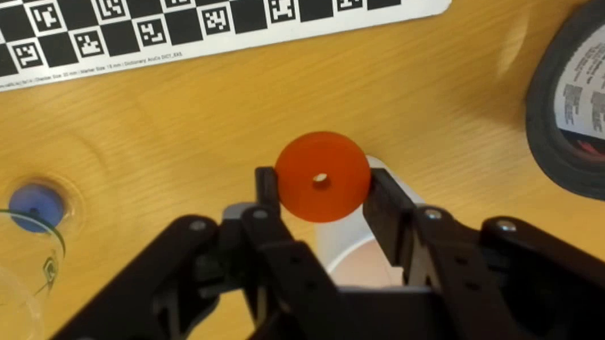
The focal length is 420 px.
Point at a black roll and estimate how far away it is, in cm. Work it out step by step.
Location: (540, 117)
Edge pixels: (567, 17), (567, 190)
Apparent size = 190 - 17 = 173 px
Actual size ≈ 10.4 cm
Distance from the camera = focal length * actual size / apparent size = 420 * 10.4 / 173 = 25.2 cm
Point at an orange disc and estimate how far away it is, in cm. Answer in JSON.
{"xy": [322, 156], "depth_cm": 15.5}
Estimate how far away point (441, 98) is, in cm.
27.7
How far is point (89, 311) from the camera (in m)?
0.087
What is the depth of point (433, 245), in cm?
10.3
